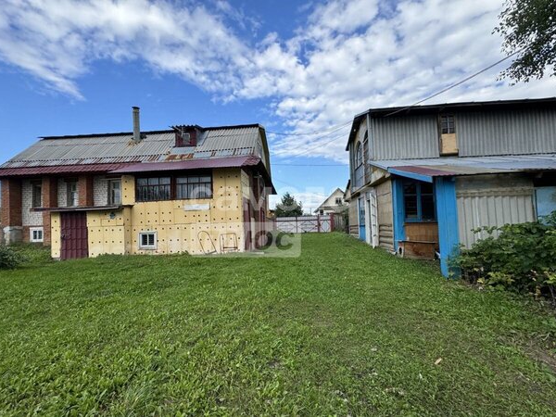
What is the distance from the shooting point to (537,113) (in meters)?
11.8

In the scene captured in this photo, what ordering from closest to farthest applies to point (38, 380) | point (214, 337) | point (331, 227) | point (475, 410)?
point (475, 410) → point (38, 380) → point (214, 337) → point (331, 227)

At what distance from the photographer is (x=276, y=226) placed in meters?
26.5

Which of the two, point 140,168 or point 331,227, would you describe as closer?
point 140,168

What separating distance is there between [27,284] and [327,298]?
7041mm

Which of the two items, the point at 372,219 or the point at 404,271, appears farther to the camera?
the point at 372,219

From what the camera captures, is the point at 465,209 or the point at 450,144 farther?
the point at 450,144

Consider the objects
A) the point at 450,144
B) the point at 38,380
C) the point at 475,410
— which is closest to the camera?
the point at 475,410

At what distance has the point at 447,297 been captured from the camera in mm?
4603

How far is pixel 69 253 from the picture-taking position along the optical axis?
450 inches

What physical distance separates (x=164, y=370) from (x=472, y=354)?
3.13 meters

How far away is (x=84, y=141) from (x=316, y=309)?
18392 millimetres

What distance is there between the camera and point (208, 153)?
43.1 ft

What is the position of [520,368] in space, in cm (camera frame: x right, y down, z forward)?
(230, 152, 259)

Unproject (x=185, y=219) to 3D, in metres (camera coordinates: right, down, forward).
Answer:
(-3.97, 0.46, 11.71)

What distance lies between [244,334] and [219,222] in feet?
27.9

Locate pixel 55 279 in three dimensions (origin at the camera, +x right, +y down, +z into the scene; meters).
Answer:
(-5.67, 1.81, 6.91)

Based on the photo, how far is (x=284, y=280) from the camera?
20.1 feet

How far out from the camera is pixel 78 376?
251 cm

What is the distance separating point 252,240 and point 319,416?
10847 millimetres

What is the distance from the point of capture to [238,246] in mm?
11502

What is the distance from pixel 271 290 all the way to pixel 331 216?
2385 cm

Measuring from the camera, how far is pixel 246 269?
761 cm
